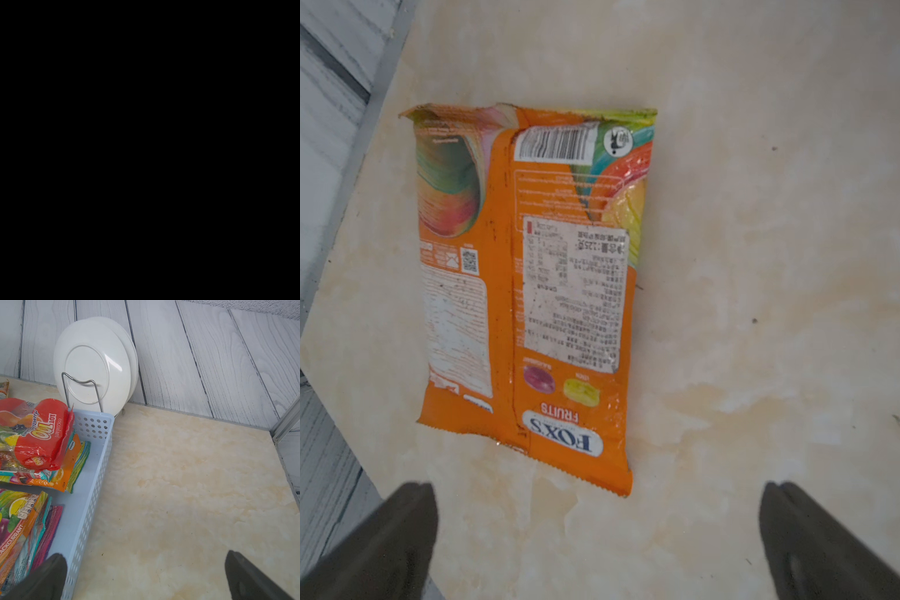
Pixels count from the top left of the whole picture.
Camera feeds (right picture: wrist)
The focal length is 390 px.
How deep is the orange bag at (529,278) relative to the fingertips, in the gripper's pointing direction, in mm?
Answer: 89 mm.
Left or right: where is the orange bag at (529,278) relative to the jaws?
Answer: Left.
